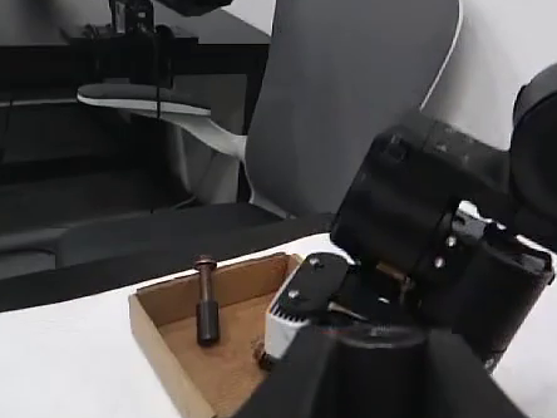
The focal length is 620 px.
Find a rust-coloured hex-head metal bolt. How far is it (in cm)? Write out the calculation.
Pixel: (208, 326)
Edge pixels: (206, 256), (209, 345)
Size in pixels = sqrt((209 - 206)^2 + (345 - 256)^2) = 89 px
Actual size ≈ 7.6 cm
Depth = focal length * actual size / size in pixels = 620 * 7.6 / 89 = 52.9 cm
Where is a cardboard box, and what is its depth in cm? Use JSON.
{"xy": [208, 383], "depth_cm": 47.2}
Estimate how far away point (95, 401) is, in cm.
44.3
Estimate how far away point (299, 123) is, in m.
1.176
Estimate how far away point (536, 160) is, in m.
0.284
